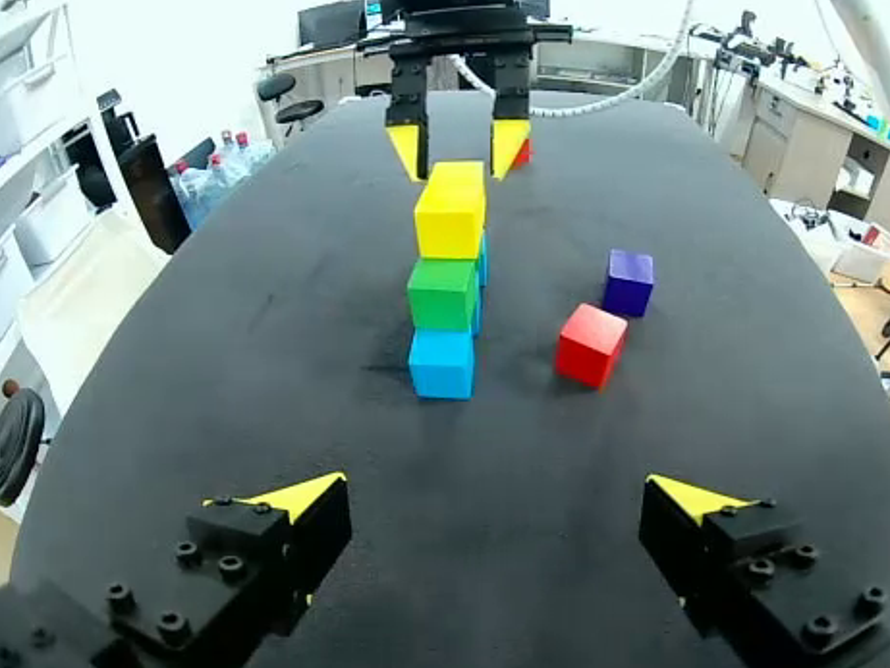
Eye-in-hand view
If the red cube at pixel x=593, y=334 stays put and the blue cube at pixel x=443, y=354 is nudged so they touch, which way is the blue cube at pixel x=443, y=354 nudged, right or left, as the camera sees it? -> Right
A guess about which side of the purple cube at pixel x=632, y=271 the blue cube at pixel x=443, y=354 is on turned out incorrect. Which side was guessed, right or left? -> Right
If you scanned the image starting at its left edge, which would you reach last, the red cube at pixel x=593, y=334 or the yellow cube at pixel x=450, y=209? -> The red cube
